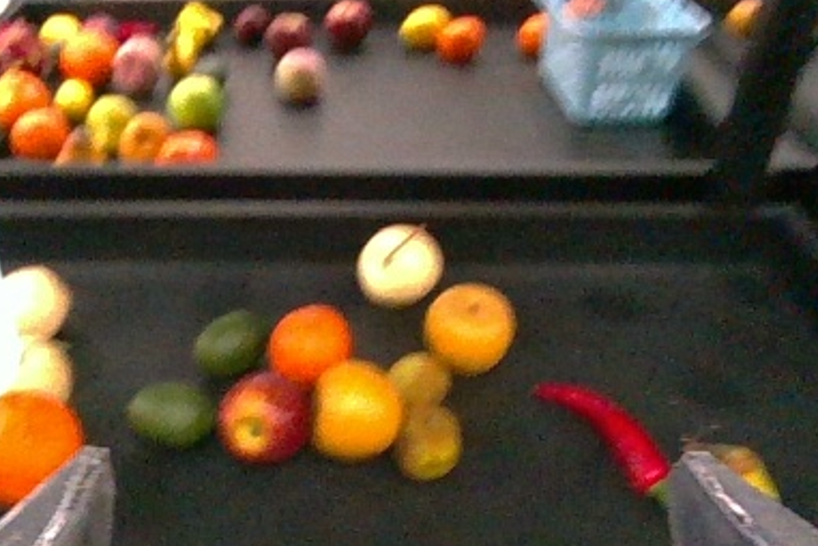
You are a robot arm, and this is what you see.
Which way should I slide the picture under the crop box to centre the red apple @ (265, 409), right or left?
Right.
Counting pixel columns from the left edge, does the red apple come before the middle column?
Yes.
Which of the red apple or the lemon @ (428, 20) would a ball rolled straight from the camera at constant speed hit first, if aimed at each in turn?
The red apple.
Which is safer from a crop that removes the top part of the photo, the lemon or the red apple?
The red apple.
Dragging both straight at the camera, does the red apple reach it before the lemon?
Yes.
